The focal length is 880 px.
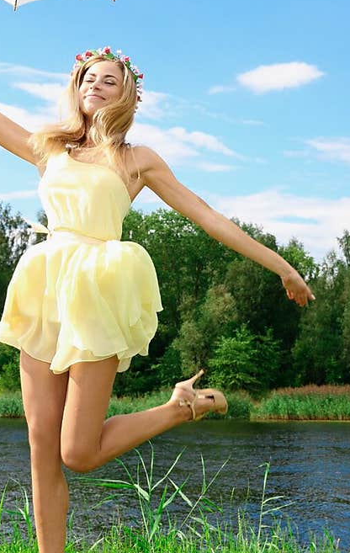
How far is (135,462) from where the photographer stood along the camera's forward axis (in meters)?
19.2

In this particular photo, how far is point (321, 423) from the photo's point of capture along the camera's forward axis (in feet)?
96.6

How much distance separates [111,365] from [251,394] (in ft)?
117

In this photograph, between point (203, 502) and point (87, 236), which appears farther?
point (203, 502)

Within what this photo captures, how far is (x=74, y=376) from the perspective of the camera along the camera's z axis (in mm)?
3548

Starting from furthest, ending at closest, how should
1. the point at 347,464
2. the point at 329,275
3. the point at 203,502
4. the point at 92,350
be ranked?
the point at 329,275, the point at 347,464, the point at 203,502, the point at 92,350

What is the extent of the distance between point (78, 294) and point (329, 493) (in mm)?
13298

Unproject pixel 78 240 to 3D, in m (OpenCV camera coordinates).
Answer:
(-0.41, -0.15, 3.73)

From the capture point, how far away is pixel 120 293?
3.65 metres

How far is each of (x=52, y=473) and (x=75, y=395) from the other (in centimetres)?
46

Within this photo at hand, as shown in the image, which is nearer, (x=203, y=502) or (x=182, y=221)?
(x=203, y=502)

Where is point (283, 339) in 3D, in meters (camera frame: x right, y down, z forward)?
(5.16, 3.00, 42.60)

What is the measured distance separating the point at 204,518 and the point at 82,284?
3.64 metres

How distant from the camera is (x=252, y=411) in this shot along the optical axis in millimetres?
31522

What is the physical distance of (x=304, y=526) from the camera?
12752mm

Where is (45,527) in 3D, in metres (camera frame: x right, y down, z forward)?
(-0.56, 1.09, 3.83)

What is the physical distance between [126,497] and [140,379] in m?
23.6

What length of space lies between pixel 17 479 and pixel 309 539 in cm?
739

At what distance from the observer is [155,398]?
101 ft

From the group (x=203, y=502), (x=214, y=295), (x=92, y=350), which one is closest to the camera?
(x=92, y=350)

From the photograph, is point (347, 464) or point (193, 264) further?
point (193, 264)

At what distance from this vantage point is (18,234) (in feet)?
152

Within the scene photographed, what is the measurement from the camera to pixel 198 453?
21.1 m
